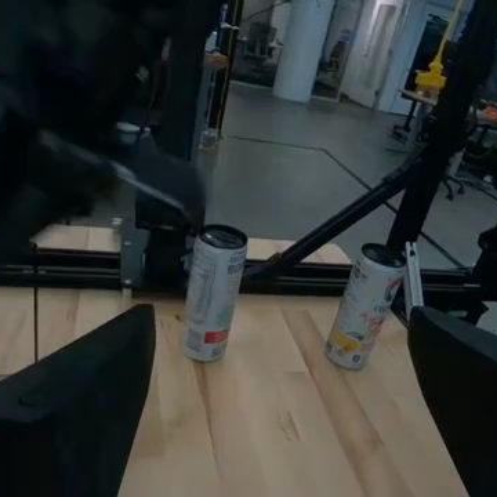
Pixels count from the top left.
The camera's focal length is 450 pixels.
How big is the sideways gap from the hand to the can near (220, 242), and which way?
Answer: From here, 1.8 inches to the left.
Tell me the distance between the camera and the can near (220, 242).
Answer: Close to 18.4 inches.
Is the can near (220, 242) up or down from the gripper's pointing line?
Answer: The gripper should go down.
